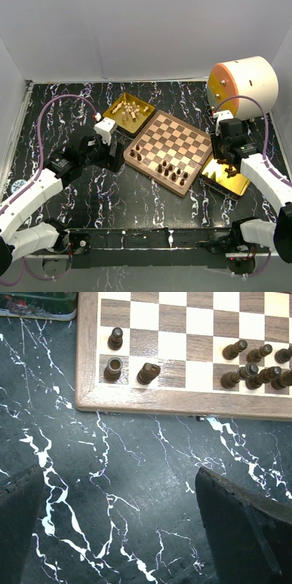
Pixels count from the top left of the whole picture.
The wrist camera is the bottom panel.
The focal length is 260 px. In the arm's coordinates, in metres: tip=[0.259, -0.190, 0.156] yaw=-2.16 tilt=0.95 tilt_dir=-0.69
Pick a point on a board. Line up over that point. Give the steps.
Board: at (201, 404)
Spot straight below the gripper: (102, 465)
Offset right in the image: about 0.103 m
Offset up in the image: about 0.065 m
Image right, in the arm's axes = (cos(yaw), sin(yaw)) = (cos(-2.16), sin(-2.16)) = (-0.556, -0.831)
Image up, in the arm's axes = (-sin(yaw), cos(yaw)) = (0.831, -0.556)
Move = offset right * image right + offset up * image up = 0.103 * (-0.556, -0.831) + 0.065 * (0.831, -0.556) = (-0.003, -0.122) m
Goal = tip + move = (0.259, -0.190) + (-0.003, -0.122) = (0.256, -0.312) m
Distance to move = sqrt((-0.003)^2 + (-0.122)^2) = 0.122 m
Lined up before moving (within 0.02 m)? 0.122 >= 0.02, so no
